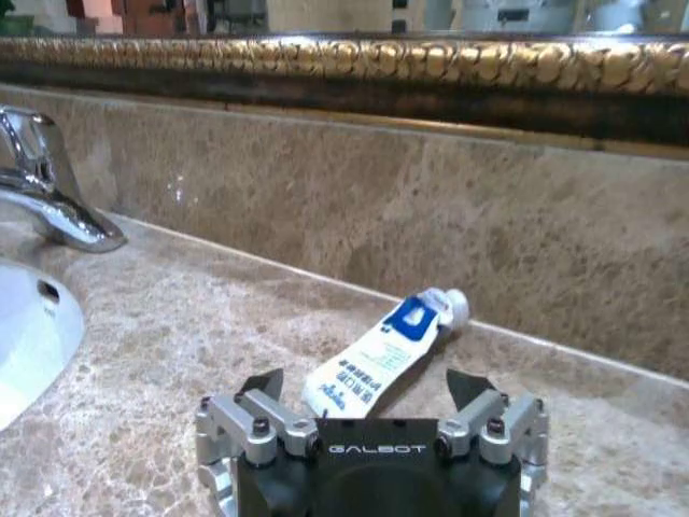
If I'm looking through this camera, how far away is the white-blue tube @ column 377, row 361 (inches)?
9.8in.

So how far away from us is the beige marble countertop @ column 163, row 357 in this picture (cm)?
27.7cm.

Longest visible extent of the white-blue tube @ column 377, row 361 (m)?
0.150m.

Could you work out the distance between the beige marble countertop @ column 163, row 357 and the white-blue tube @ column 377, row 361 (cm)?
17.0cm.

